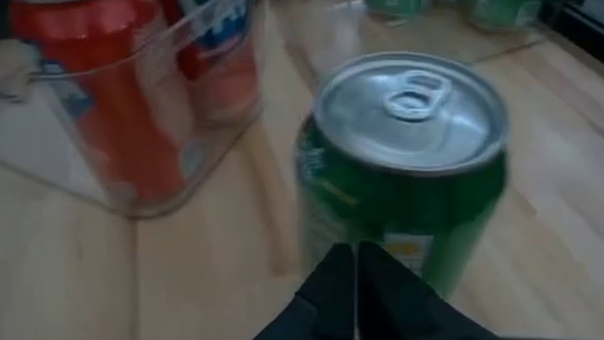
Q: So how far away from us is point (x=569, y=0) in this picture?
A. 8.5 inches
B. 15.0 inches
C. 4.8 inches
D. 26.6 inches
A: B
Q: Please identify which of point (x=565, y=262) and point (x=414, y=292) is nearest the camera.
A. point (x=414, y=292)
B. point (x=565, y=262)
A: A
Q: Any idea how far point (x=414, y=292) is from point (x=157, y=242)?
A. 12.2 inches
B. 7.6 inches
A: B
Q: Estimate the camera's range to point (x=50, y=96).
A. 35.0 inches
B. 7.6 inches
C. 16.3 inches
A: B
